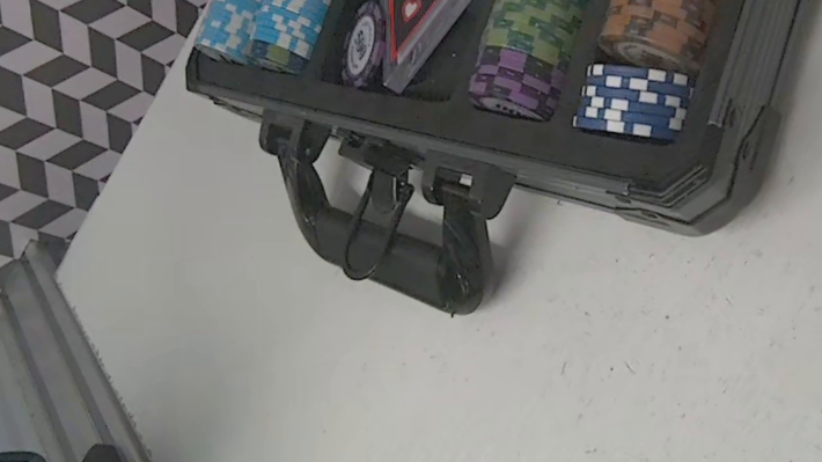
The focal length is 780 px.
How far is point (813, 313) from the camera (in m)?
0.26
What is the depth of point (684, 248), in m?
0.29
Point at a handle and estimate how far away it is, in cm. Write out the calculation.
Location: (442, 272)
Edge pixels: (349, 277), (395, 150)
Size in the image = sqrt((395 - 349)**2 + (277 - 150)**2) = 135 px
True size ~ 5.8 cm
Distance from the camera = focal length * true size / size in the image = 780 * 5.8 / 135 = 33.5 cm
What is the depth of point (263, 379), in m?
0.39
